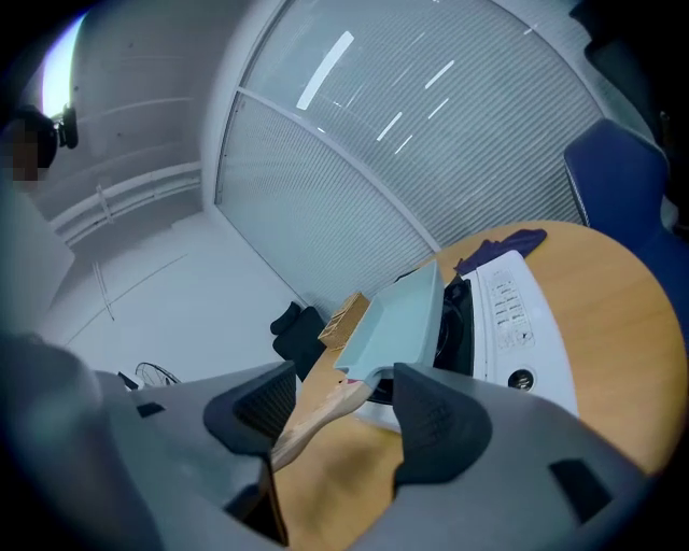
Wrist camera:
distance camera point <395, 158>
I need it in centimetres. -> approximately 58.2 cm
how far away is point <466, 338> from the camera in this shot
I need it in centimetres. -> approximately 14.9 cm
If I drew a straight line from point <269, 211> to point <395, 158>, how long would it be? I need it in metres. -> approximately 0.898 m
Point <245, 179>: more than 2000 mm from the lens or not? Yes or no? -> no
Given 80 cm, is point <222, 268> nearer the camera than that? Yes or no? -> no
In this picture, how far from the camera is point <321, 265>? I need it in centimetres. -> approximately 108.6 cm
